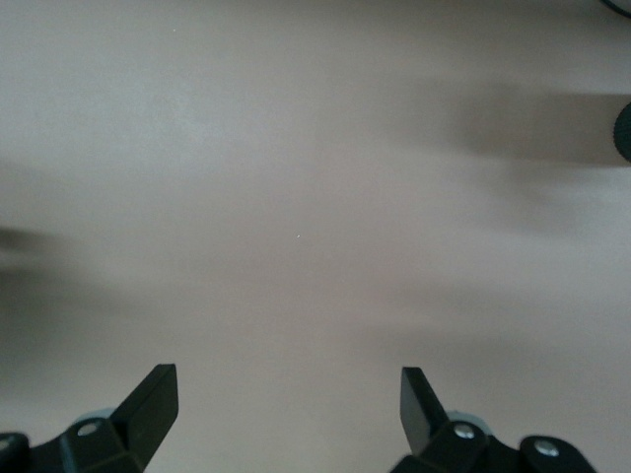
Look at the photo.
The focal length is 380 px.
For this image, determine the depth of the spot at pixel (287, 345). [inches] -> about 22.5 inches
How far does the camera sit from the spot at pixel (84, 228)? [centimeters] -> about 56.0 centimeters
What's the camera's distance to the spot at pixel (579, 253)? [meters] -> about 0.539 meters
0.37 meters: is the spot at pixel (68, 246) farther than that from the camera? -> yes
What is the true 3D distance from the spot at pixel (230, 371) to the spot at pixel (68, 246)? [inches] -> about 12.0 inches
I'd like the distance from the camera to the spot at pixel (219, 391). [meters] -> about 0.584 meters
